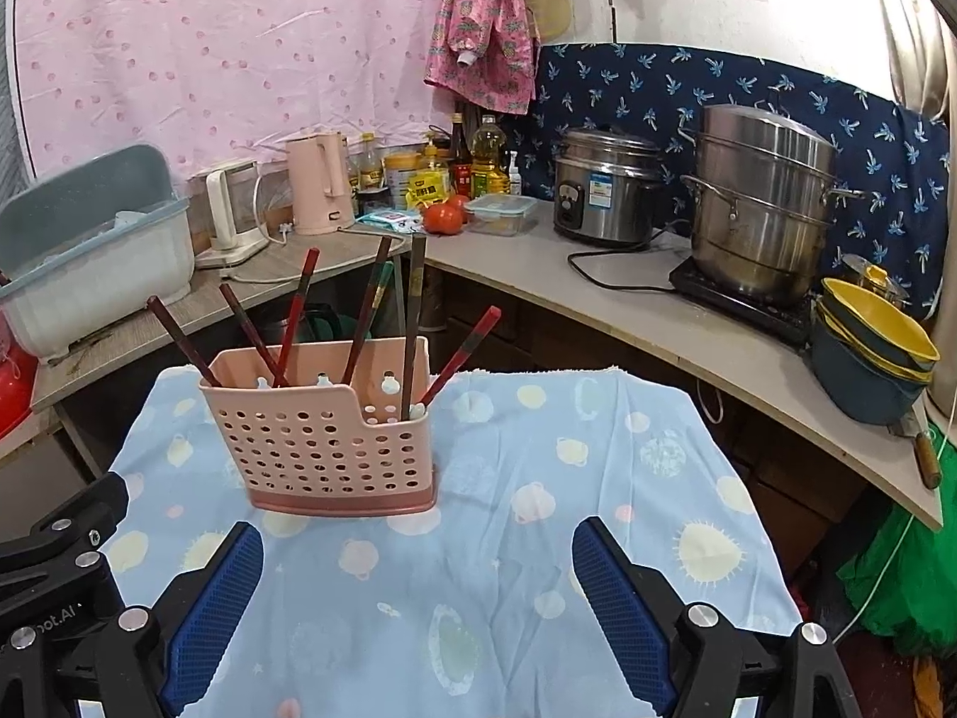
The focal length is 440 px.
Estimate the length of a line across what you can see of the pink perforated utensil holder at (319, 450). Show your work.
Real size ≈ 16.0 cm
Edges: (309, 342), (324, 515)
Size in pixels = sqrt((324 - 309)^2 + (515 - 342)^2) = 174 px
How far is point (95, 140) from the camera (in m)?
0.614
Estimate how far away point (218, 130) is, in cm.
79.4
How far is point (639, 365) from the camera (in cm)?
65.5
